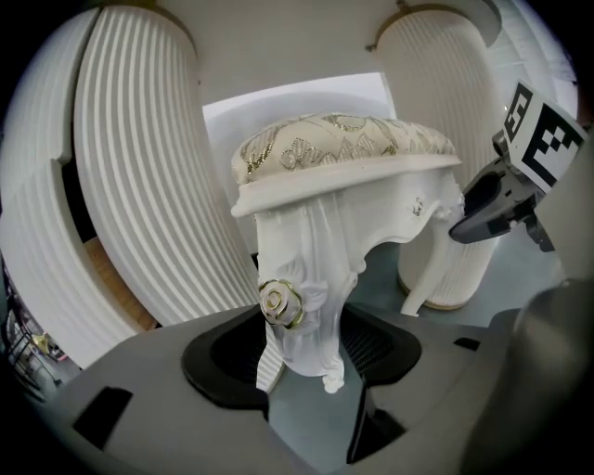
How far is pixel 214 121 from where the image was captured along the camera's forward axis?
387 mm

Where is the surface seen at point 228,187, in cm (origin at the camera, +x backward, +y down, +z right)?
(-50.4, -19.4, -28.1)

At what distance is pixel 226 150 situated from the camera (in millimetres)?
440

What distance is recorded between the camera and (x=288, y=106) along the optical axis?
398 mm

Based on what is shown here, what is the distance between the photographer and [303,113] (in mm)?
414

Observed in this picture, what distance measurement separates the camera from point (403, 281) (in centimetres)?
37.5

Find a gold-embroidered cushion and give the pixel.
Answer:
(344, 144)

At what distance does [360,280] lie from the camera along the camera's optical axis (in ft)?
1.579

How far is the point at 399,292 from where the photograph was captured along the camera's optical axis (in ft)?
1.233

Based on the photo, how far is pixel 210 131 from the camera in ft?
1.324

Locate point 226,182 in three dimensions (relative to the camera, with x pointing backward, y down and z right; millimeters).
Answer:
(-491, -213, -285)
